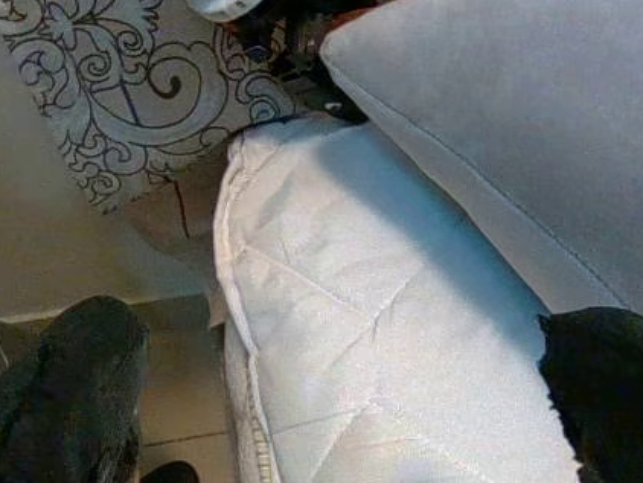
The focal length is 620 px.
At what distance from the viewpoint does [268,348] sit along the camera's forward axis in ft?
0.951

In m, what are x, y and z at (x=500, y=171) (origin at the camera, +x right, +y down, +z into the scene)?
(0.058, -0.023, 0.204)

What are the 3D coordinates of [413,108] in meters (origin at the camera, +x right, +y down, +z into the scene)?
(0.033, -0.048, 0.229)

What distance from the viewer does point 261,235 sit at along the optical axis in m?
0.316

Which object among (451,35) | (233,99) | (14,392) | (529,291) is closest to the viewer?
(14,392)

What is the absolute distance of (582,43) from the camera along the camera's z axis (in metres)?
0.183

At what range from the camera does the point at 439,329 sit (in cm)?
26.0

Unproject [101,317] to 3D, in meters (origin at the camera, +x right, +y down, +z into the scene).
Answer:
(-0.033, 0.011, 0.090)

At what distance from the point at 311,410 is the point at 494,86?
0.492 ft

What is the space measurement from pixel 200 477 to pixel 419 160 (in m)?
0.696

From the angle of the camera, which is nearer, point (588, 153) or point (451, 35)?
point (588, 153)

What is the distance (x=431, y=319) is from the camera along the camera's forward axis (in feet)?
0.864

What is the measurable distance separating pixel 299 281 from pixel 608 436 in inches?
8.51

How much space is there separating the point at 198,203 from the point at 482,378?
0.755 feet

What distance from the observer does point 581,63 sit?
0.595 ft

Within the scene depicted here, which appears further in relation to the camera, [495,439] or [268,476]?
[268,476]

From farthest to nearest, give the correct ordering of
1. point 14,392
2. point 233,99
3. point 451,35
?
1. point 233,99
2. point 451,35
3. point 14,392

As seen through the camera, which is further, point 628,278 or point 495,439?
point 495,439

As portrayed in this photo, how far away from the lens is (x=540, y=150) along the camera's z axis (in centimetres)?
18.9

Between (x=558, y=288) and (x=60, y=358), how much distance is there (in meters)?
0.172

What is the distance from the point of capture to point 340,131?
0.330 meters

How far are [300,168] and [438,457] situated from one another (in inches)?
6.40

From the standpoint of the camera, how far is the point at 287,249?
30.5cm
